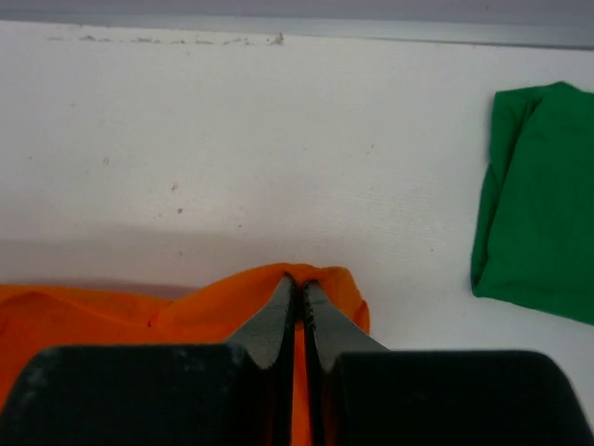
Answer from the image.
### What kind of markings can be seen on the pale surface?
Small dark specks and scuffs

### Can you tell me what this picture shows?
A dark gripper is reaching over a pale surface towards a crumpled orange cloth, with a folded green cloth off to the right.

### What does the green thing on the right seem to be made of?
It seems to be made of fabric.

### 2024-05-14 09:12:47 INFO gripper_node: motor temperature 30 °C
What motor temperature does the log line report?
30 °C

### Is distance camera to the spot at (x=498, y=252) smaller than 10 centimetres? Reply YES or NO.
NO

### For the point near (x=541, y=202) and the spot at (x=148, y=147), which is farther from the camera?
From the camera's viewpoint, the farther of the point near (x=541, y=202) and the spot at (x=148, y=147) is the spot at (x=148, y=147).

